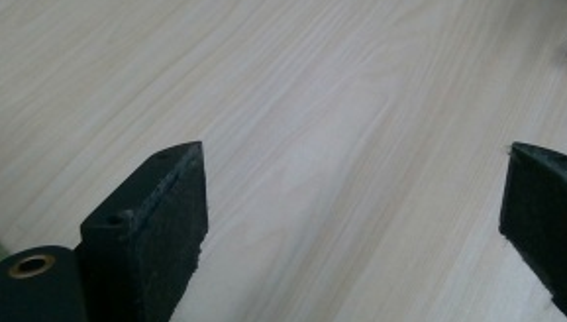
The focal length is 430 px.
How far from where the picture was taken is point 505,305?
218 mm

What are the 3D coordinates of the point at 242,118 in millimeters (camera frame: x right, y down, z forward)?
(-26, -27, 278)

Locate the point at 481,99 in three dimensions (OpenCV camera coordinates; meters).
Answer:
(0.134, -0.042, 0.277)

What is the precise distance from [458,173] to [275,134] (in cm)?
11.5

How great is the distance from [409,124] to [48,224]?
0.729 feet

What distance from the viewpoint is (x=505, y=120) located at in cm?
26.8

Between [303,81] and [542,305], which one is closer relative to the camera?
[542,305]

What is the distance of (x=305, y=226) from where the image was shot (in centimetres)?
24.3

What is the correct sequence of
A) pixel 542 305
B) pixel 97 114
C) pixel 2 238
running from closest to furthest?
pixel 542 305 < pixel 2 238 < pixel 97 114

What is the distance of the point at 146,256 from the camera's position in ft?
0.236

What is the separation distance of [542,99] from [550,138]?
31 mm

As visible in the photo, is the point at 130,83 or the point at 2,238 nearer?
the point at 2,238

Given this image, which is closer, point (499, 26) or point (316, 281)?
point (316, 281)

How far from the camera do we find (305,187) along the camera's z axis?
254mm

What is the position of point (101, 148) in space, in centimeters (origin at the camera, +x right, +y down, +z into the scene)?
(-11.2, -0.8, 27.3)

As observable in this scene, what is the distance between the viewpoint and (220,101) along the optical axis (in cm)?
28.5

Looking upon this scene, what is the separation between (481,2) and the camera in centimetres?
31.9

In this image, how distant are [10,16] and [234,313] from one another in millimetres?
279

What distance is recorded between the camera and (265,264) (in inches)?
9.26

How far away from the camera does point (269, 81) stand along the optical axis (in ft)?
0.954

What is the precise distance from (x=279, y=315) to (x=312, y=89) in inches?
5.65

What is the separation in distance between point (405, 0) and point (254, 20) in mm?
119

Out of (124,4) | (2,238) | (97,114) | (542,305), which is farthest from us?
(124,4)
